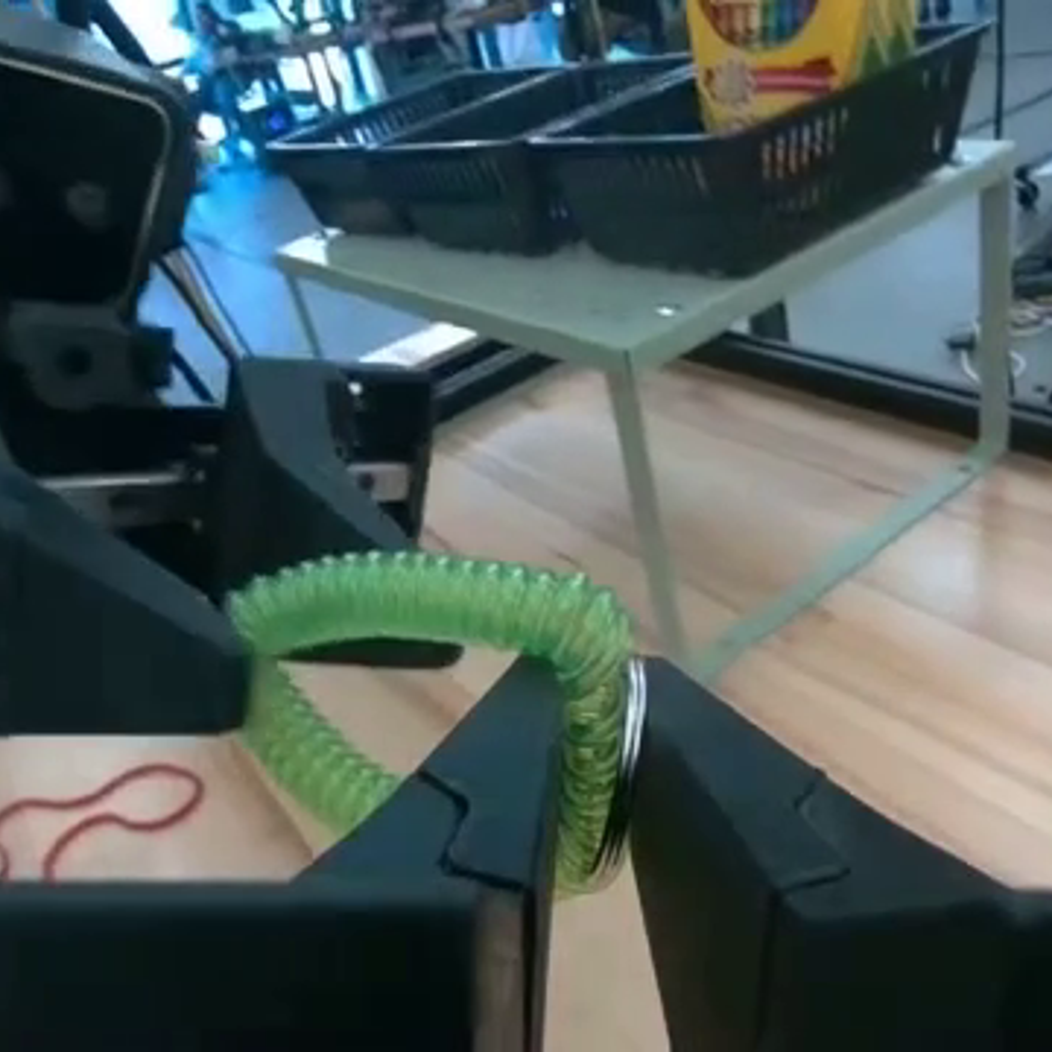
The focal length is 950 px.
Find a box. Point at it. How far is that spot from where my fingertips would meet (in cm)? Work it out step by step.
Where the fingertips would meet: at (608, 693), depth ~ 10.9 cm
Box: at (778, 48), depth ~ 35.6 cm
Ahead = object depth - fingertip depth = 35.6 - 10.9 = 24.7 cm
Right of the fingertips ~ 8.9 cm
Down from the fingertips ~ -20.1 cm
Straight-line distance = sqrt(ahead**2 + right**2 + down**2) = sqrt(24.7**2 + 8.9**2 + (-20.1)**2) = 33.1 cm
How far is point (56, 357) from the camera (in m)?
0.177
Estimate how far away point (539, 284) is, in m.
0.397
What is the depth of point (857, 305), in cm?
273.2
